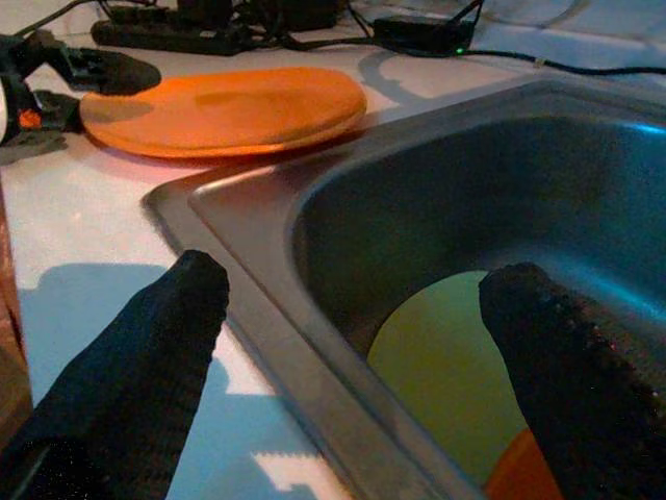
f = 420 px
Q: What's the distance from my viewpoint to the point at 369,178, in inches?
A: Roughly 12 inches.
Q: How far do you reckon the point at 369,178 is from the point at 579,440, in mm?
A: Roughly 258 millimeters in a straight line.
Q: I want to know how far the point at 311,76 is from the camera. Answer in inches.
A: 16 inches from the camera.
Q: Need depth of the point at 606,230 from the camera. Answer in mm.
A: Close to 397 millimeters.
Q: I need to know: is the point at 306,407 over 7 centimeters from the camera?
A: yep
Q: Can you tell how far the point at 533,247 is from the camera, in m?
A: Approximately 0.43 meters.
